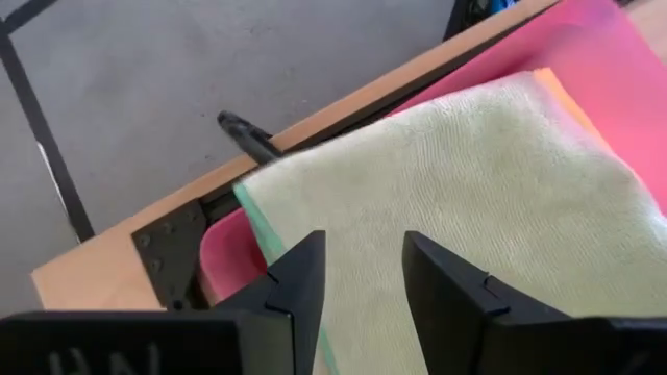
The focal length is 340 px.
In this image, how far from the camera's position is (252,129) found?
0.232 m

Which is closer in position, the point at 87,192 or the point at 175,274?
the point at 175,274

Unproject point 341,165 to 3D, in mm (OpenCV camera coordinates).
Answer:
(3, -15, 199)

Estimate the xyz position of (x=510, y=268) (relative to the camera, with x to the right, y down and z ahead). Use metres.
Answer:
(0.097, 0.044, 0.188)

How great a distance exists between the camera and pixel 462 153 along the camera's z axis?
7.44 inches

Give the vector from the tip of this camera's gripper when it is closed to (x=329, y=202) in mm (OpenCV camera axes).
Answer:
(-14, -12, 91)

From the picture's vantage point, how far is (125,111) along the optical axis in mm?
1197

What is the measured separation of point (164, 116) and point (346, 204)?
1.177 metres

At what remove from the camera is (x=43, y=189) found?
1.233 meters

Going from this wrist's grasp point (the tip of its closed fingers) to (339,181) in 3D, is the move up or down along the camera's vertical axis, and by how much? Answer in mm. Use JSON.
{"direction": "up", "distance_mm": 24}

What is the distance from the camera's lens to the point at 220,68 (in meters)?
1.144

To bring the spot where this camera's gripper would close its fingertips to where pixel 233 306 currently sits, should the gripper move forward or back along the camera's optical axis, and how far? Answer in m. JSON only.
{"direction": "back", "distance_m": 0.049}

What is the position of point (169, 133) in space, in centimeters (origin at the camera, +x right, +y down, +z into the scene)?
(-58.0, -19.7, 116.3)

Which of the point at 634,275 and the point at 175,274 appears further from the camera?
the point at 175,274

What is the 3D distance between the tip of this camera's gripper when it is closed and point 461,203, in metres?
0.102

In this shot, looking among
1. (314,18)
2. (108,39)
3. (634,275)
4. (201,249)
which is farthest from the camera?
(108,39)

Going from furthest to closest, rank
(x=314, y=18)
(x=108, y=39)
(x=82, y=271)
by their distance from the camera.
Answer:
(x=108, y=39) → (x=314, y=18) → (x=82, y=271)

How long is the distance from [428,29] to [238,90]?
645mm

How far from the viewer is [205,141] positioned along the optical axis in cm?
113.8

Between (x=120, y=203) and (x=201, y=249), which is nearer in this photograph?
(x=201, y=249)

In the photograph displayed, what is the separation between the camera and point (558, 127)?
183 mm

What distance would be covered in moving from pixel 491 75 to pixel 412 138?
0.063m

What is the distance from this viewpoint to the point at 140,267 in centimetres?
26.5

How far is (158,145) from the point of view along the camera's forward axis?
45.92 inches

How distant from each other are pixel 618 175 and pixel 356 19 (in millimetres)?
1055

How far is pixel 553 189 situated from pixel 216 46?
3.979 feet

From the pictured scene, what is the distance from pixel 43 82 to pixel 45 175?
0.356 metres
